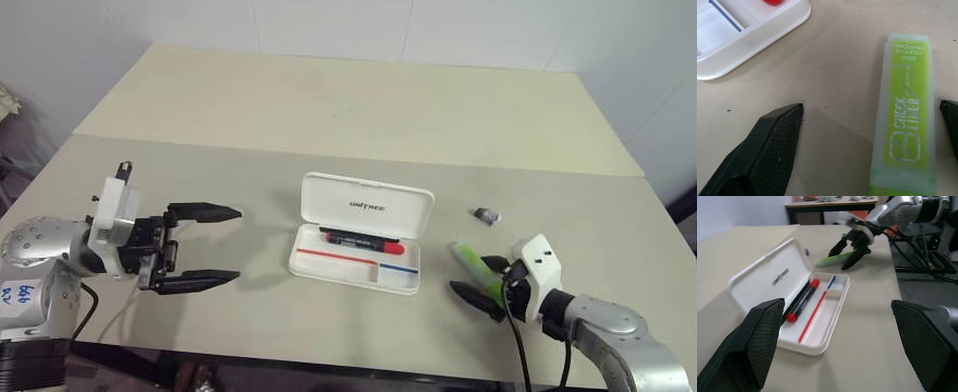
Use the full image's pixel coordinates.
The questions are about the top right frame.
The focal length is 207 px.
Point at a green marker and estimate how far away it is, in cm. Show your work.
Pixel: (907, 127)
Edge pixels: (876, 124), (934, 124)
Span in the image = 934 - 876 = 58 px
Real span ≈ 2.4 cm
Depth = focal length × real span / span in the image = 207 × 2.4 / 58 = 8.6 cm
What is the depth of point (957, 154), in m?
0.085
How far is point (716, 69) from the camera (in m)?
0.108
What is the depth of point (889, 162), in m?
0.075
